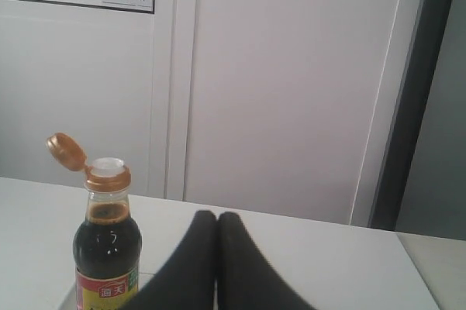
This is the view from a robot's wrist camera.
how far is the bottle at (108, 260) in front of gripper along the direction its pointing 199 millimeters
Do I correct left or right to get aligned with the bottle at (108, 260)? left
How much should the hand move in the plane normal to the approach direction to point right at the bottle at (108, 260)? 99 millimeters left, 162 millimeters down
